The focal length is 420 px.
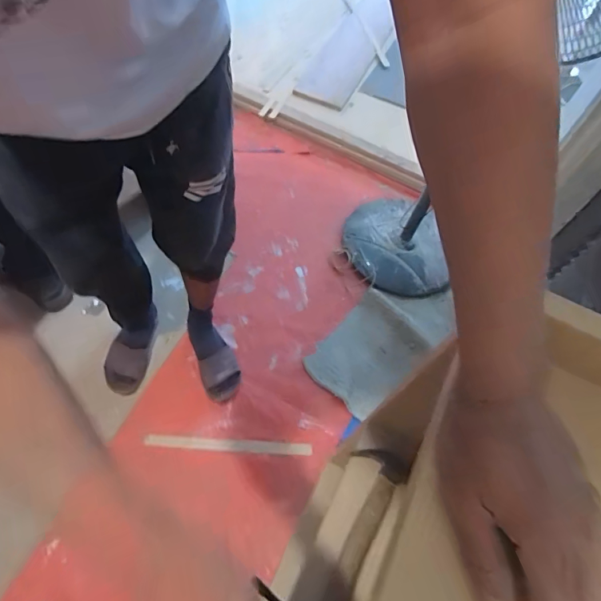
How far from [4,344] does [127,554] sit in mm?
807

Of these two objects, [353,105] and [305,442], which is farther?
[353,105]

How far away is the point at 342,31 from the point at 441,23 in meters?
2.014

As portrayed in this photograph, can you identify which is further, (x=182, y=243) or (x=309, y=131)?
(x=309, y=131)

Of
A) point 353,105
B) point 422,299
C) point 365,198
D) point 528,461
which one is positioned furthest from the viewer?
point 353,105

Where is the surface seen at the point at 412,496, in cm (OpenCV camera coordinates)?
(7.1, 12.5, 28.1)

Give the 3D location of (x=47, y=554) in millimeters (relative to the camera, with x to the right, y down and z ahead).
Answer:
(-536, 538, 890)

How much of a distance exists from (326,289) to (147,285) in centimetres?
55.5

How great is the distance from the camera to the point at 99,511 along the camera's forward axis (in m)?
0.932

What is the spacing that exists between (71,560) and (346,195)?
4.059ft

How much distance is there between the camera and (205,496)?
3.168 feet

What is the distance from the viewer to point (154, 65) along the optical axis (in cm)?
45.5

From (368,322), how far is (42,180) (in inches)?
35.83

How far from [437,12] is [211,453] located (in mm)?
999

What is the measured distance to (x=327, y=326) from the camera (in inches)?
48.90

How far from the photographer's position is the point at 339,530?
0.570 m

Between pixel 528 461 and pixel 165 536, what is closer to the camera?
pixel 528 461

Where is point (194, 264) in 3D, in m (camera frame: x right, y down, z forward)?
(-0.224, -0.076, 0.876)

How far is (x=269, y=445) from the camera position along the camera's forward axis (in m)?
1.042

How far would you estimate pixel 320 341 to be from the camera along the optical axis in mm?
1214

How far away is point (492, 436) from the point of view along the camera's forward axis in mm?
264

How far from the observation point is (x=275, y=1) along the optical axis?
6.656 feet

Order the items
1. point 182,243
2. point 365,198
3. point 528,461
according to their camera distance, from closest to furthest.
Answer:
point 528,461 → point 182,243 → point 365,198
